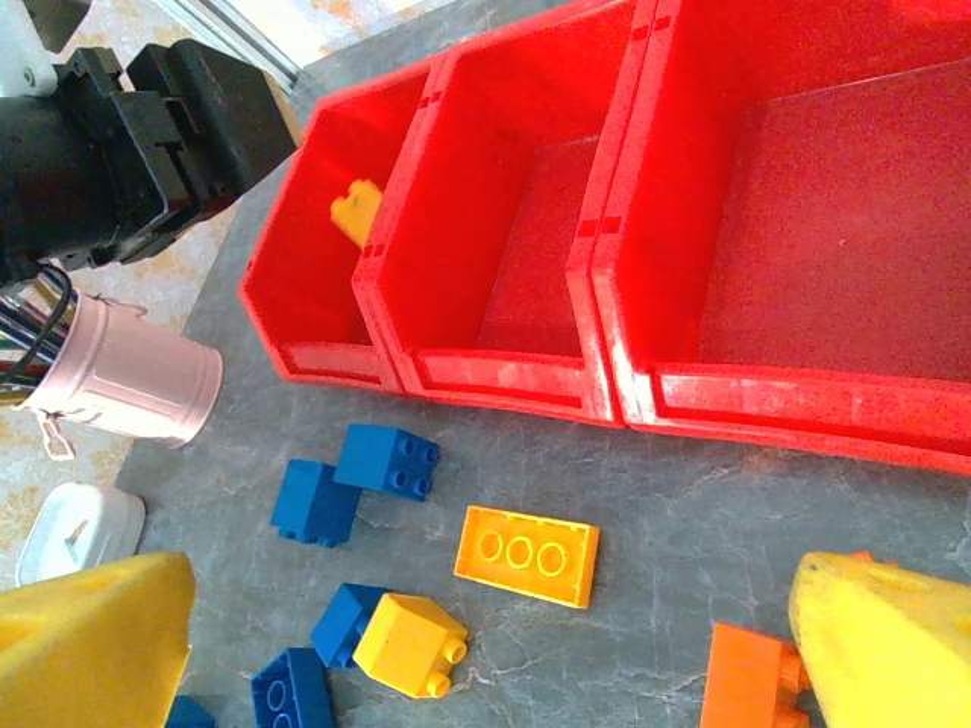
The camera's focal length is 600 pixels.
<question>Side offset from my fingertips to the orange block located at (x=756, y=674) in mm? A rough figure will do. Positive means left.</question>
<answer>-76</answer>
<question>Side offset from my fingertips to the yellow brick located at (x=410, y=651) in mm? A rough figure will do. Use signs: + is left.</question>
<answer>35</answer>
<question>Side offset from my fingertips to the yellow slab located at (x=537, y=557) in mm? A rough figure will do. Use signs: + is left.</question>
<answer>-19</answer>
<question>What is the forward (approach-axis) distance from the jaw tips to the yellow brick located at (x=410, y=651) in mm? A rough figure will do.</question>
<answer>104</answer>
<question>In the gripper frame, where vertically is the orange block located at (x=756, y=674) compared with the gripper's line of pointing in mm? A rough figure will do. Count up as positive.</question>
<answer>-84</answer>
<question>Tell me how much farther the gripper must advance to line up with the orange block located at (x=756, y=674). In mm, please. A rough figure will do.</question>
<answer>44</answer>
<question>What forward distance along the tool axis separates the fingertips from the yellow slab located at (x=537, y=557) in mm? A rough figure will do.</question>
<answer>116</answer>
